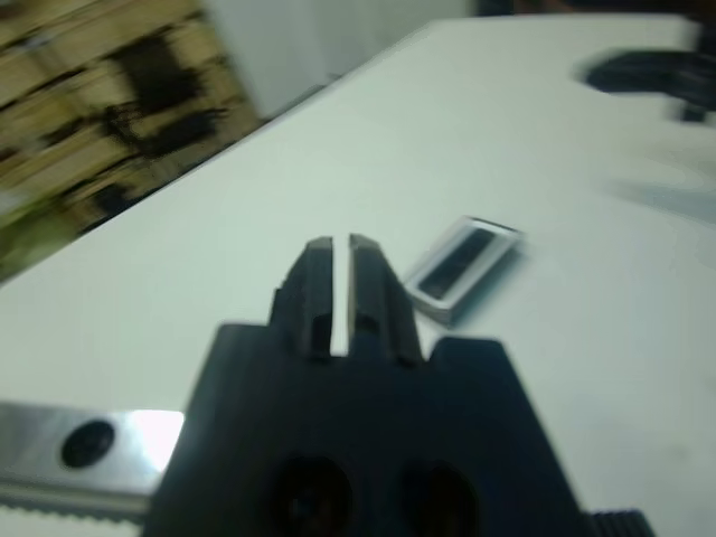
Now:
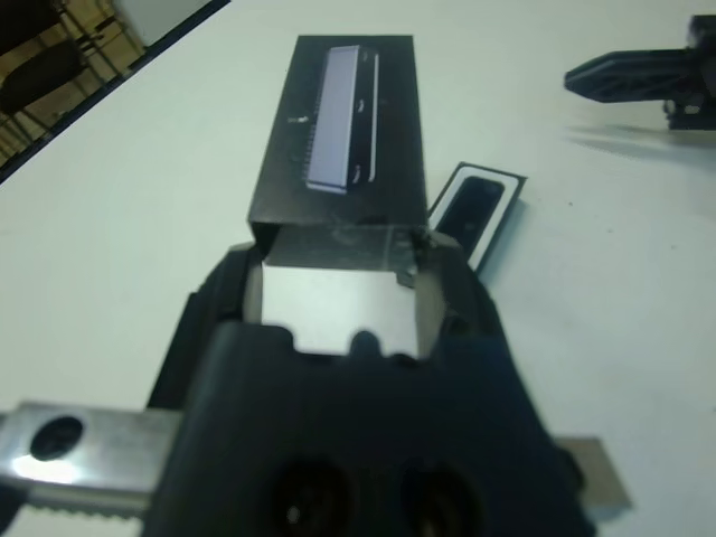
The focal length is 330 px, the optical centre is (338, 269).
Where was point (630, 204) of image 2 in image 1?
[618, 262]
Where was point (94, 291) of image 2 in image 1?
[179, 285]
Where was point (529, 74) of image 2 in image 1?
[551, 153]
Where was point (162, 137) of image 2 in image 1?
[252, 184]
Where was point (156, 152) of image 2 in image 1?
[244, 195]
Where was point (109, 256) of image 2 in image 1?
[195, 263]
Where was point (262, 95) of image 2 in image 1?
[330, 159]
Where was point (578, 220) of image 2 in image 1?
[566, 271]
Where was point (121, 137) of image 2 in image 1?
[223, 182]
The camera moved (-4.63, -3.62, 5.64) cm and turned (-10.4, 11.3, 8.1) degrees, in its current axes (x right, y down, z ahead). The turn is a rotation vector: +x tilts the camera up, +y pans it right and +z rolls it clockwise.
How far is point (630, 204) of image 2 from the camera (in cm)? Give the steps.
Match in image 1: (618, 262)
Lens distortion: small
Without the rotation = (618, 262) rotated by (10.4, -11.3, -8.1) degrees = (520, 175)
Parallax in x = 520 - 630 = -110 px
Pixels from centre = 520 - 338 = 182 px
Depth = (focal length * move right - pixels from centre * move ahead) / parallax = (330 * (-4.63) - 182 * 5.64) / (-110) = (-1527.9 - 1026.48) / (-110) = -2554.38 / (-110) = 23.2 cm
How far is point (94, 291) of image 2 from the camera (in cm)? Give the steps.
Match in image 1: (179, 285)
Lens distortion: small
Without the rotation = (179, 285) rotated by (10.4, -11.3, -8.1) degrees = (89, 253)
Parallax in y = 253 - 291 = -38 px
Pixels from centre = 253 - 269 = -16 px
Depth = (focal length * move down - pixels from centre * move ahead) / parallax = (330 * (-3.62) - (-16) * 5.64) / (-38) = (-1194.6 - (-90.24)) / (-38) = -1104.36 / (-38) = 29.1 cm
